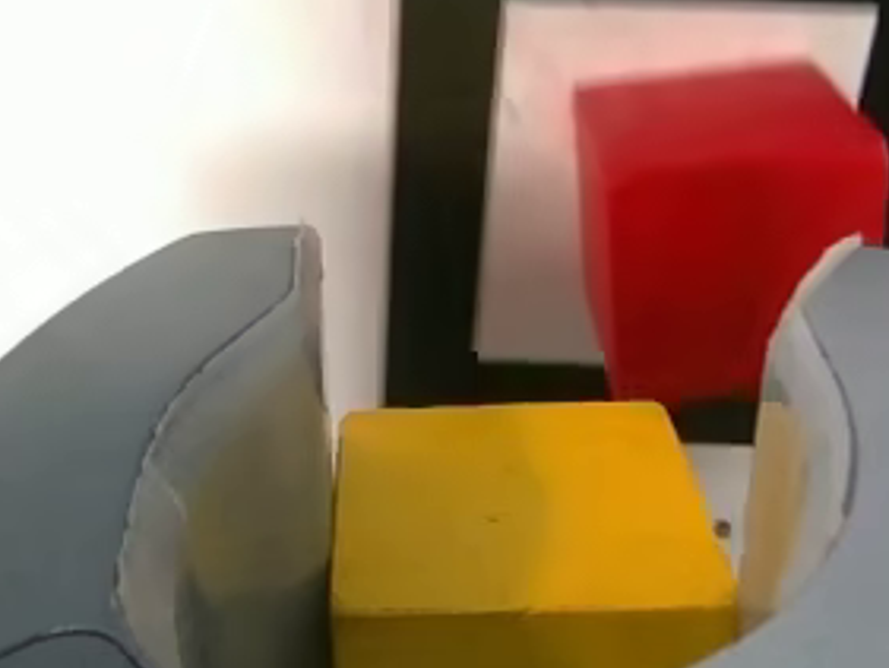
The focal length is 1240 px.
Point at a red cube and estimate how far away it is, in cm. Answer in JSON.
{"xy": [722, 178], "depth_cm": 17.6}
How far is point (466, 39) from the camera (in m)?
0.21
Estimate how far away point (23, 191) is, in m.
0.23
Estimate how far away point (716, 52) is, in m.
0.20
